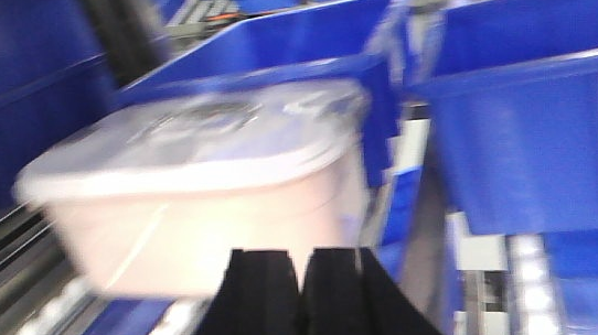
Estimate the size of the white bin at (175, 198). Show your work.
Actual size ≈ 29.8 cm
Edges: (48, 217), (363, 172)
Apparent size = √((363 - 48)² + (217 - 172)²) = 318 px
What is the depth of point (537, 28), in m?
0.751
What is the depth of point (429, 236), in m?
0.511
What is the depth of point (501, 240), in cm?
53.9
